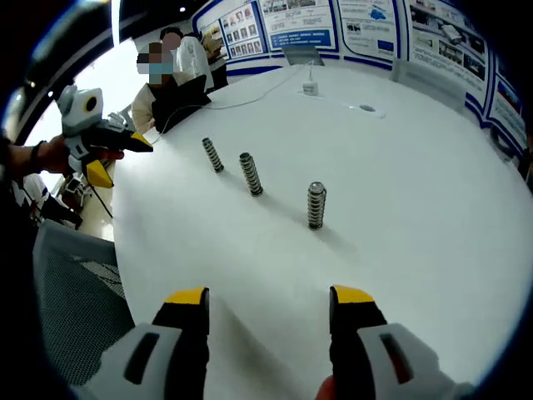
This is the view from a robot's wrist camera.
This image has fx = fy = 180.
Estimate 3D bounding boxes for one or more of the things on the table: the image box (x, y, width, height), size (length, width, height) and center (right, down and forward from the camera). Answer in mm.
1. metal spring: [307, 182, 19, 48], [14, 12, 57], [46, 8, 156] mm

